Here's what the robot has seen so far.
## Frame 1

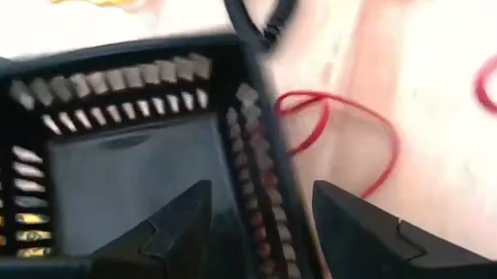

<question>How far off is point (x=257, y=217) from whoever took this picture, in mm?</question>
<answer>137 mm</answer>
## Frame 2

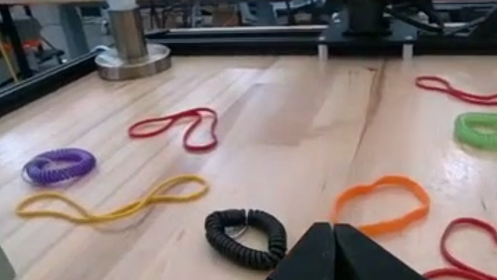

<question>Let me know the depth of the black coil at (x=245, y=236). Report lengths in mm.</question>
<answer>261 mm</answer>
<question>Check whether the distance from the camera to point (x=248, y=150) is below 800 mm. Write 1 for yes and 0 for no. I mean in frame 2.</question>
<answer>1</answer>
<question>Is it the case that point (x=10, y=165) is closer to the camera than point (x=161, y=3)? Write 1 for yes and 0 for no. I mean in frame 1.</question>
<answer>1</answer>
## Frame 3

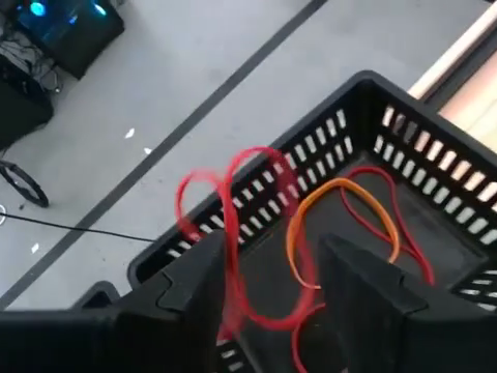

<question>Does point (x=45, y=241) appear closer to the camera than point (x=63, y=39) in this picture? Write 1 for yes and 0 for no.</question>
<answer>1</answer>
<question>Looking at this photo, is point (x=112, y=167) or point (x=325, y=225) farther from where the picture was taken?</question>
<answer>point (x=112, y=167)</answer>
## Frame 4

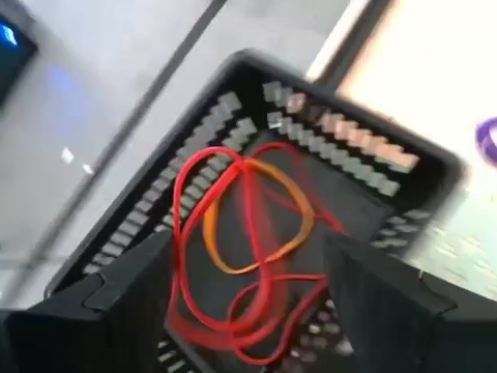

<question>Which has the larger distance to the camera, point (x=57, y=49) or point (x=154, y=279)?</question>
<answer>point (x=57, y=49)</answer>
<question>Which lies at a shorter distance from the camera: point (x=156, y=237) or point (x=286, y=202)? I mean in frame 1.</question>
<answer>point (x=156, y=237)</answer>
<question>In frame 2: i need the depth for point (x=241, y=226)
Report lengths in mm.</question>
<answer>268 mm</answer>
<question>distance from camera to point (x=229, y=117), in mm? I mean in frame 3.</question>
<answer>1548 mm</answer>
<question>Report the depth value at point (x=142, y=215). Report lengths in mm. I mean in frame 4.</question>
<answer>169 mm</answer>
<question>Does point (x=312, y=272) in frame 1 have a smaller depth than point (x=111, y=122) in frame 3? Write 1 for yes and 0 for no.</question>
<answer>1</answer>
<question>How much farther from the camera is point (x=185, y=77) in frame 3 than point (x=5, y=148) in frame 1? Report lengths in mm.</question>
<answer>1619 mm</answer>
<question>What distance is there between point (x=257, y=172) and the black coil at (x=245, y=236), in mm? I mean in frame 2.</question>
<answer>76 mm</answer>
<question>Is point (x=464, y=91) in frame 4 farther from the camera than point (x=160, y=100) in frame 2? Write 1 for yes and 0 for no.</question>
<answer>0</answer>
